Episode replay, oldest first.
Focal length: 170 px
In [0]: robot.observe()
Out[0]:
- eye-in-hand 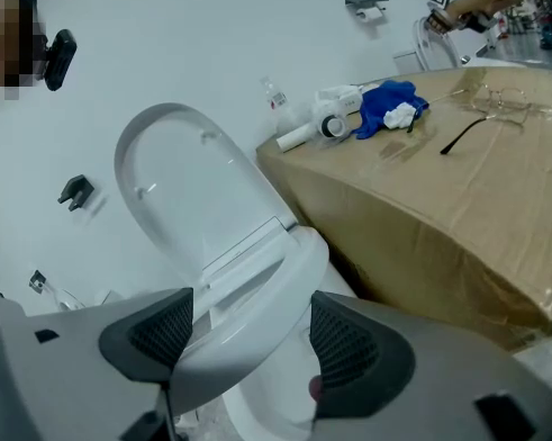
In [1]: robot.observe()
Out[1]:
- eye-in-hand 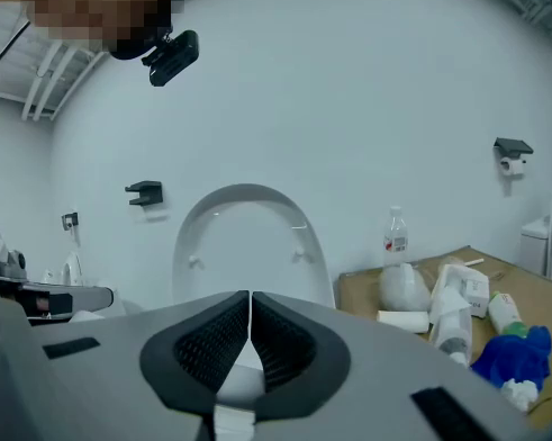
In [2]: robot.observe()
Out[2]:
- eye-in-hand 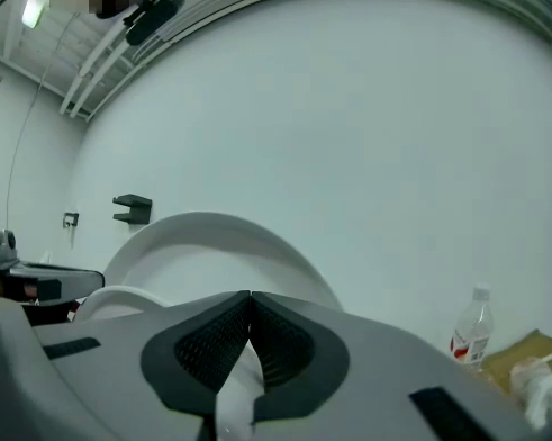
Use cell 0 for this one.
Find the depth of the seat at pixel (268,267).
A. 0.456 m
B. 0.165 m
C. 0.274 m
A.
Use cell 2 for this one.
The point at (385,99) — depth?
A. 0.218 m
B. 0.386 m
B.
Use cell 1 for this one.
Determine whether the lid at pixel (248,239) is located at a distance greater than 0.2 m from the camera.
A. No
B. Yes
B.
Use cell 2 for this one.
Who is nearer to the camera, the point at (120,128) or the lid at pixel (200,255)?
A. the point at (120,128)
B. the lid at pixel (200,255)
B.
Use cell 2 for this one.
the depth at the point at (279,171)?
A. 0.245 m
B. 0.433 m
B.
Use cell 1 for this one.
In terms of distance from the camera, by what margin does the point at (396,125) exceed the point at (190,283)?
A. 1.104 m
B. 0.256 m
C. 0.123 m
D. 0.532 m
C.
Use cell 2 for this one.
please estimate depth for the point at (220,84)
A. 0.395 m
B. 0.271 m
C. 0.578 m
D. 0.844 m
C.
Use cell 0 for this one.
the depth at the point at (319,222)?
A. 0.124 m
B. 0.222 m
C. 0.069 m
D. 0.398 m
D.
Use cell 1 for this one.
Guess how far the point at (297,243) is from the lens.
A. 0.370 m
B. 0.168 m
A.
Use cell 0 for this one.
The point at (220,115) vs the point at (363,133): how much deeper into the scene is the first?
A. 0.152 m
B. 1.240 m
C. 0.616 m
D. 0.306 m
D.
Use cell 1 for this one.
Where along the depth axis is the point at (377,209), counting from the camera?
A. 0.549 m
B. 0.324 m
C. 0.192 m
A.
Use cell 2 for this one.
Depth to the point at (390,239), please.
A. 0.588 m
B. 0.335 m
B.
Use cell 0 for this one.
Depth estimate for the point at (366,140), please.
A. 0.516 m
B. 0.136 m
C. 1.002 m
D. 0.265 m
D.
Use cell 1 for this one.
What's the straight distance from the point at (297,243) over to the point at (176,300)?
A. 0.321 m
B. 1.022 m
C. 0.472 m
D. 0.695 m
A.
